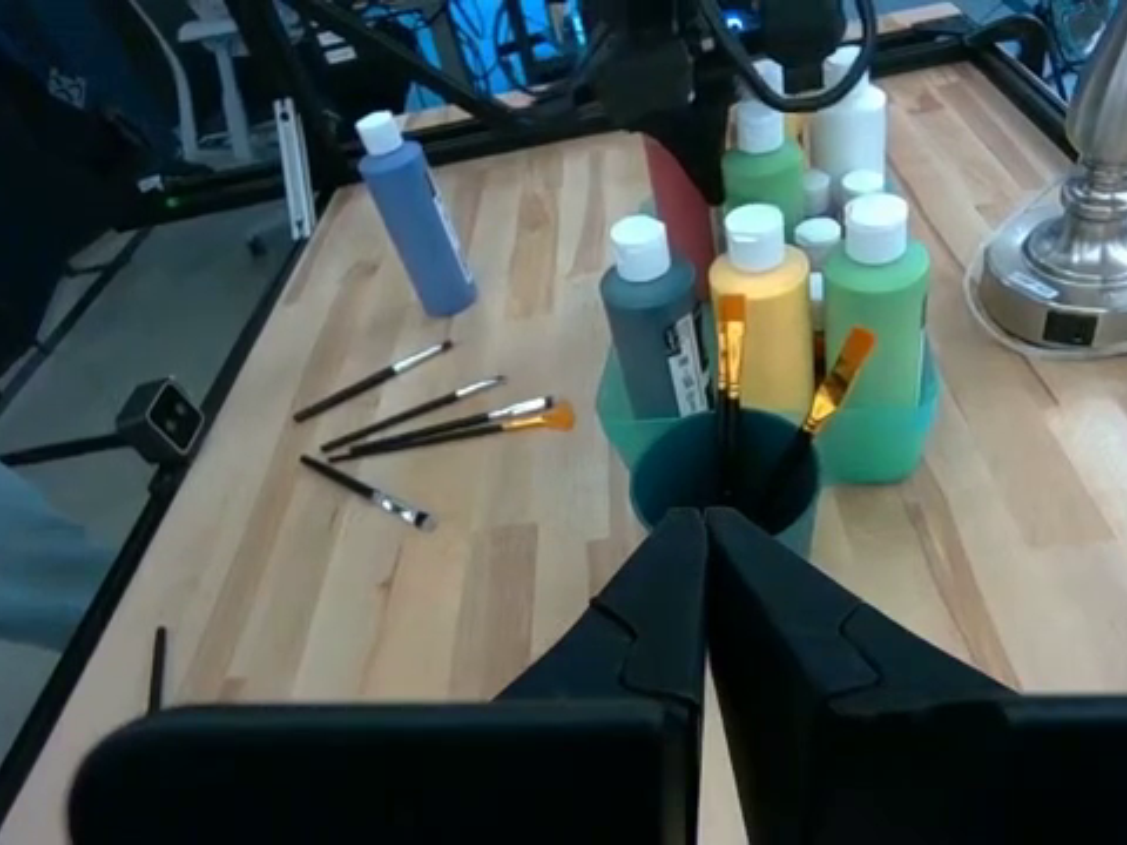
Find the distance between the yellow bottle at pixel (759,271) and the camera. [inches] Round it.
It's 14 in away.

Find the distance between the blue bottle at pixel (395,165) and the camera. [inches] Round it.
It's 22 in away.

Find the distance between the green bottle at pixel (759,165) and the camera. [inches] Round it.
It's 18 in away.

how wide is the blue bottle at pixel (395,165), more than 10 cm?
No.

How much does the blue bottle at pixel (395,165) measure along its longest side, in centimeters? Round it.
Roughly 16 cm at its longest.

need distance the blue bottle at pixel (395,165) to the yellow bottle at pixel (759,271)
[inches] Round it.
roughly 13 in

